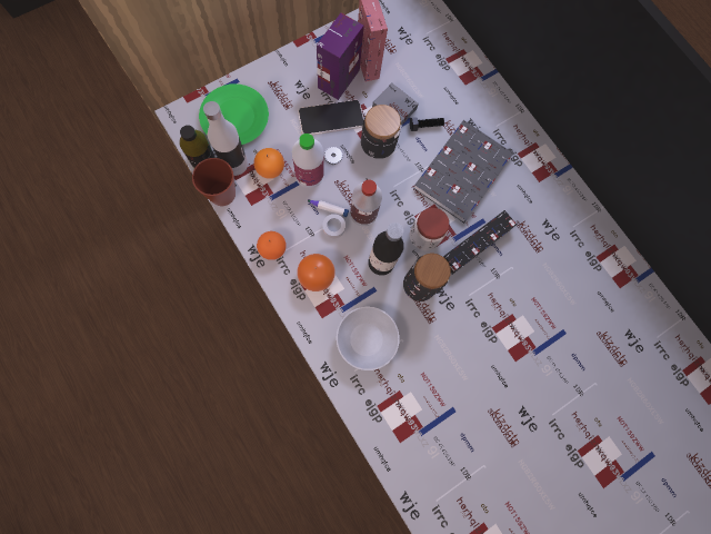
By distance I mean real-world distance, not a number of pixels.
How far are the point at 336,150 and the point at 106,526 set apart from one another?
1545 mm

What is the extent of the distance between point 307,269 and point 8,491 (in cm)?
153.6

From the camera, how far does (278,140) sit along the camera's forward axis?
1.136m

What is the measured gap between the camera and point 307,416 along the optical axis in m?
1.802

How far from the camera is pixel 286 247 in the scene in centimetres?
104.9

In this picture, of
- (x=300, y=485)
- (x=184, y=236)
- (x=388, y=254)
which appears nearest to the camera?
(x=388, y=254)

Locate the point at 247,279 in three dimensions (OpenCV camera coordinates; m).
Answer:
(-0.432, 0.051, 1.912)

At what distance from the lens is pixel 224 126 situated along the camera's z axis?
3.088 ft

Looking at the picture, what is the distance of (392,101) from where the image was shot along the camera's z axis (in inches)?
45.11

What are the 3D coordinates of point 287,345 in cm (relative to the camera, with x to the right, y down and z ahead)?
(-26.5, 30.4, 186.0)

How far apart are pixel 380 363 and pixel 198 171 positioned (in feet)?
1.833

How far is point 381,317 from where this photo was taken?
1027mm

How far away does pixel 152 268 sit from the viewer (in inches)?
74.87

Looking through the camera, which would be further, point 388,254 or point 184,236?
point 184,236

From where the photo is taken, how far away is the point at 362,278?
1068 mm

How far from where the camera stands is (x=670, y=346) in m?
1.071

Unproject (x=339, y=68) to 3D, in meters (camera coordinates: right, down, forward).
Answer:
(-0.035, -0.435, 1.051)

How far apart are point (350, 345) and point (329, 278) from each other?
152mm

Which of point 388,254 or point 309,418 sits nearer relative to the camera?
point 388,254

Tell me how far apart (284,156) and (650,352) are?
0.938 meters

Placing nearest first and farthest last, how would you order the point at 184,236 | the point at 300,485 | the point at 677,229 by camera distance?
the point at 677,229, the point at 300,485, the point at 184,236

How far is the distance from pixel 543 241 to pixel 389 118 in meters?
0.455
